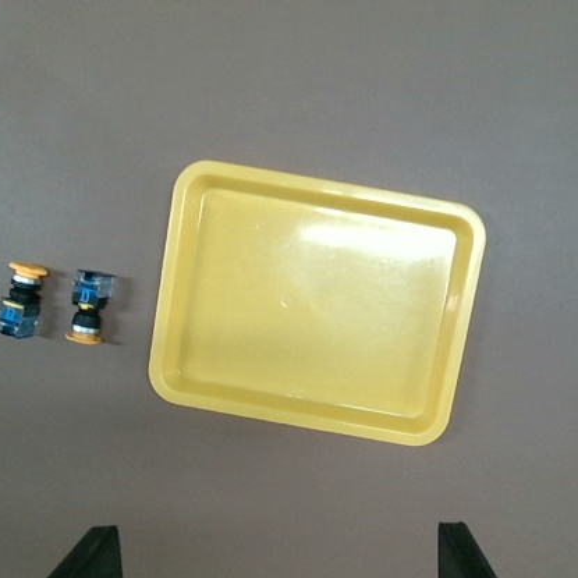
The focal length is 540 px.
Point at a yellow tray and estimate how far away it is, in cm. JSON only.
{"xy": [312, 308], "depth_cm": 60.2}
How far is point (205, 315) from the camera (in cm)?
60.8
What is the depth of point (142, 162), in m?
0.592
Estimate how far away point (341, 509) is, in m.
0.625
